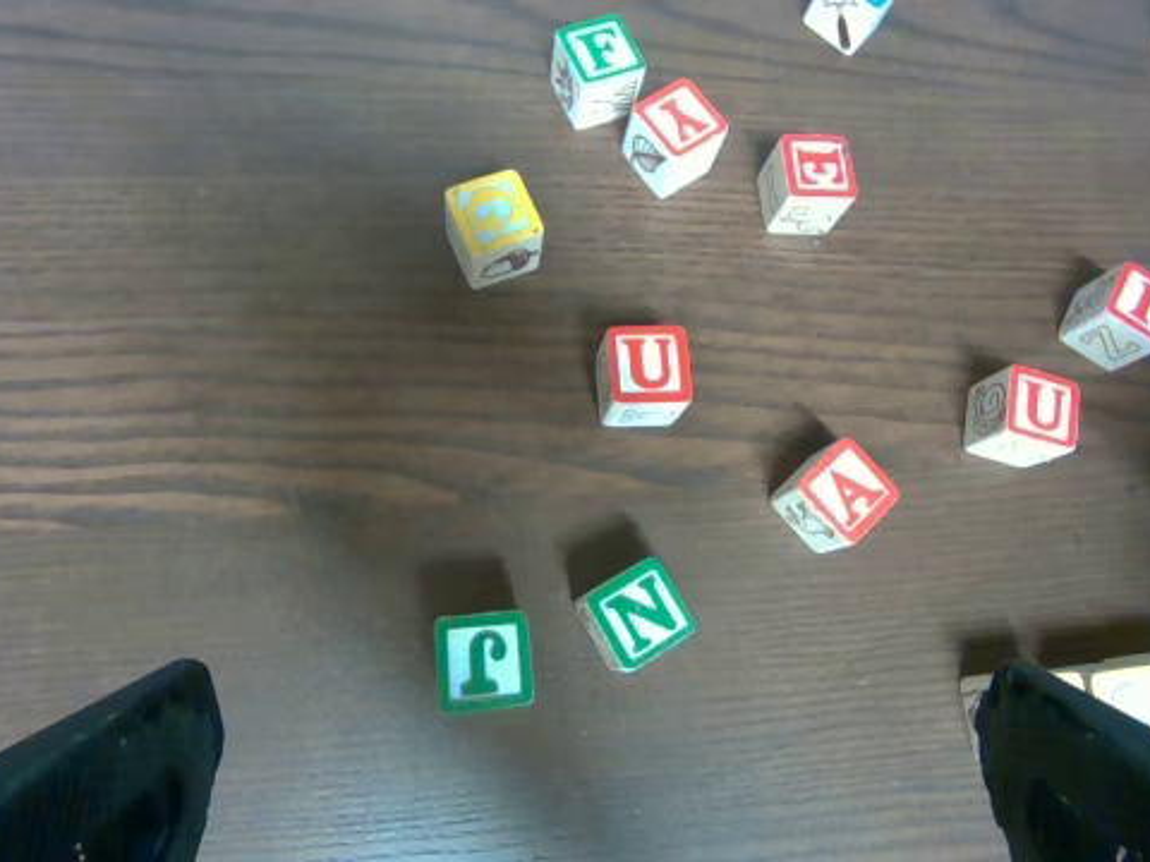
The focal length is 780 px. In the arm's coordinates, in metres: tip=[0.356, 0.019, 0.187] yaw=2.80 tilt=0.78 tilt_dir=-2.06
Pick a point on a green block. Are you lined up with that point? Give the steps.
Green block: pixel (482, 638)
Going straight down, the gripper lands at: (512, 692)
Offset right in the picture ≈ -0.010 m
Offset up in the picture ≈ 0.017 m
Picture right, in the arm's axes = (cos(yaw), sin(yaw)) = (cos(2.80), sin(2.80)) = (-0.942, 0.335)
Picture up, in the arm's axes = (-sin(yaw), cos(yaw)) = (-0.335, -0.942)
Move = offset right * picture right + offset up * picture up = -0.010 * (-0.942, 0.335) + 0.017 * (-0.335, -0.942) = (0.004, -0.019) m
New position = tip + move = (0.356, 0.019) + (0.004, -0.019) = (0.360, 0.000) m
Length of the move = sqrt(0.004^2 + (-0.019)^2) = 0.019 m
Lined up (within 0.02 m)? 0.019 < 0.02, so yes
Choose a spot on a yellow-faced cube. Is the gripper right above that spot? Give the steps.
Yellow-faced cube: pixel (494, 223)
Going straight down, the gripper lands at: (512, 692)
Offset right in the picture ≈ -0.014 m
Offset up in the picture ≈ 0.168 m
Picture right, in the arm's axes = (cos(yaw), sin(yaw)) = (cos(2.80), sin(2.80)) = (-0.942, 0.335)
Picture up, in the arm's axes = (-sin(yaw), cos(yaw)) = (-0.335, -0.942)
Move = offset right * picture right + offset up * picture up = -0.014 * (-0.942, 0.335) + 0.168 * (-0.335, -0.942) = (-0.043, -0.163) m
New position = tip + move = (0.356, 0.019) + (-0.043, -0.163) = (0.313, -0.144) m
Length of the move = sqrt((-0.043)^2 + (-0.163)^2) = 0.169 m
Lined up (within 0.02 m)? 0.169 >= 0.02, so no
